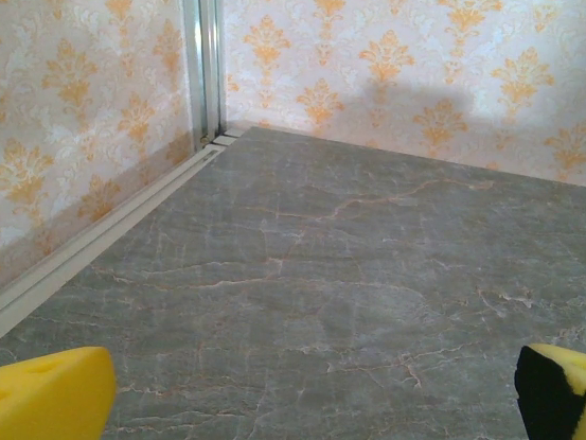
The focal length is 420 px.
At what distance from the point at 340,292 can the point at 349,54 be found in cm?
30.1

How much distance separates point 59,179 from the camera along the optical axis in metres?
0.370

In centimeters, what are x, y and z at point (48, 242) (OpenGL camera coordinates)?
(-21.7, -2.0, -37.2)

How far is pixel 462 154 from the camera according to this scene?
47.5 cm

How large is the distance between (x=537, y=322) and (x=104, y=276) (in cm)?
28.9

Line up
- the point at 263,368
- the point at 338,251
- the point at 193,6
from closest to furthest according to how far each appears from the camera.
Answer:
the point at 263,368
the point at 338,251
the point at 193,6

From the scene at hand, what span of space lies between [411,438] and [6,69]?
0.354 metres

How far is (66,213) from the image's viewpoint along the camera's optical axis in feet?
1.262

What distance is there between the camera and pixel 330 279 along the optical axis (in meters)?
0.293

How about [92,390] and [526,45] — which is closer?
[92,390]

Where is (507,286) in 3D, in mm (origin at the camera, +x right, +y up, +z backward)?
(154, -48, -294)

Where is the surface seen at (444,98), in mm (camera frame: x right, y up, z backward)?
(168, 135, -454)

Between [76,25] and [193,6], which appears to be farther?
[193,6]

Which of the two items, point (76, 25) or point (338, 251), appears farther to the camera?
point (76, 25)

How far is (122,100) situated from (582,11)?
1.469ft

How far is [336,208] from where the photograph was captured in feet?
1.220

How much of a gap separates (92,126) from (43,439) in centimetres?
36.8

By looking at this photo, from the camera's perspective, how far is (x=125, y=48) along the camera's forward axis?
15.86 inches

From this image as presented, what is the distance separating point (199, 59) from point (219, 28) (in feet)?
0.148

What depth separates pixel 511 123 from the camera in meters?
0.442

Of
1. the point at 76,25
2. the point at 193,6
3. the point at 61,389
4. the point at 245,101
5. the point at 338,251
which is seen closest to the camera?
the point at 61,389

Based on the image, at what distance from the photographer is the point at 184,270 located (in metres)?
0.294

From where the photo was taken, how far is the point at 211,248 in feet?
1.037
